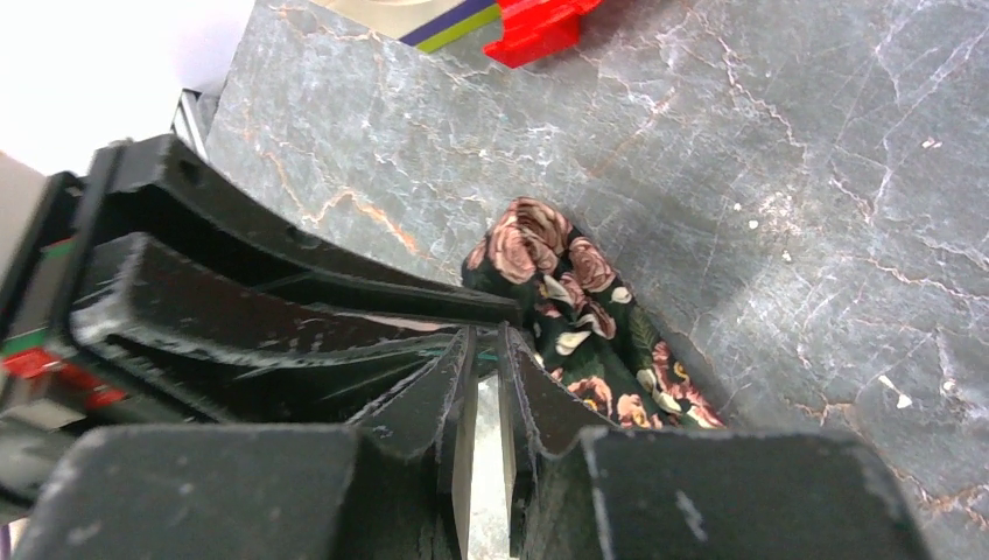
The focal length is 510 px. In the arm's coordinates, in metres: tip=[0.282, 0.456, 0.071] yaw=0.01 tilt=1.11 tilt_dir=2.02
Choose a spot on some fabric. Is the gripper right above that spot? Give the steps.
Fabric: at (533, 263)
Where the gripper would land: (558, 333)
Error right in the picture: about -0.004 m
Error up in the picture: about 0.025 m
Picture right, in the arm's axes = (cos(yaw), sin(yaw)) = (cos(0.01), sin(0.01)) = (1.000, 0.010)
Picture up, in the arm's axes = (-sin(yaw), cos(yaw)) = (-0.010, 1.000)
Move = error right * picture right + error up * picture up = -0.004 * (1.000, 0.010) + 0.025 * (-0.010, 1.000) = (-0.004, 0.025) m
New position = tip + move = (0.282, 0.456) + (-0.004, 0.025) = (0.278, 0.481) m
Length of the move = sqrt((-0.004)^2 + 0.025^2) = 0.025 m
Lined up (within 0.02 m)? 0.025 >= 0.02, so no
